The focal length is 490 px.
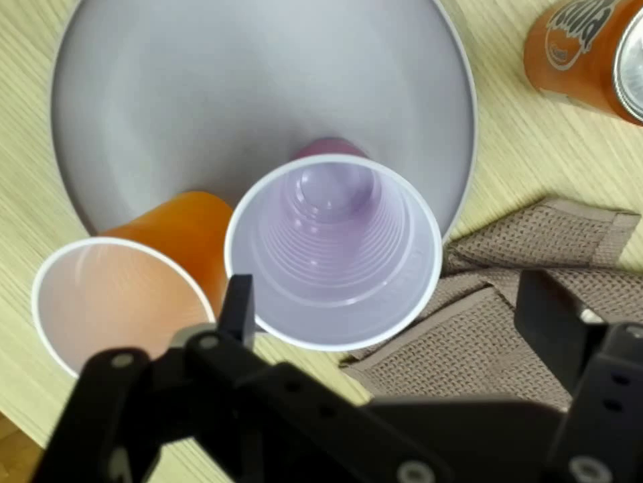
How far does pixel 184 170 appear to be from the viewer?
0.316 m

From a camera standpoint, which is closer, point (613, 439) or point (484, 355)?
point (613, 439)

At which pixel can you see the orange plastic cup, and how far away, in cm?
[118,296], 27.8 cm

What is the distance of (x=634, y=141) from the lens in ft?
0.984

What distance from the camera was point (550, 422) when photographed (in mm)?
92

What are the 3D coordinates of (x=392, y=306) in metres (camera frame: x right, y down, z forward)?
(0.033, 0.030, 0.230)

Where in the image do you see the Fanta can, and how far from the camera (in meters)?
(631, 67), 0.193 meters

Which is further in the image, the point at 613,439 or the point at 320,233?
the point at 320,233

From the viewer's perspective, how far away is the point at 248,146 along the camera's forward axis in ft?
1.015

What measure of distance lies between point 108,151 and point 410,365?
0.827 feet

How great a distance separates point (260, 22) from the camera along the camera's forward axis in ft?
0.927

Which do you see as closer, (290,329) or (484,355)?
(290,329)

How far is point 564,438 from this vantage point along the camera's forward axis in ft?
0.254

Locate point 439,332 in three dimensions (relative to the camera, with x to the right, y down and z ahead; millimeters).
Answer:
(80, 62, 338)

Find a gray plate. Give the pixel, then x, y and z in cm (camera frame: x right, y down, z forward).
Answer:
(236, 67), at (-5.1, -10.4, 29.2)

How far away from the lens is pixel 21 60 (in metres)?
0.299

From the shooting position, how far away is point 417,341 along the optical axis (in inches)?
13.54

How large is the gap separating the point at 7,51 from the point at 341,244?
24.2 centimetres

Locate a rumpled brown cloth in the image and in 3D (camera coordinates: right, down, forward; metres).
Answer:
[477, 342], at (0.104, 0.068, 0.336)

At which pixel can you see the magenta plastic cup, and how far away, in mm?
(333, 251), 296 mm

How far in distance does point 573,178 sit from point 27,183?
1.175 feet

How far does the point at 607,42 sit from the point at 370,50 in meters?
0.125
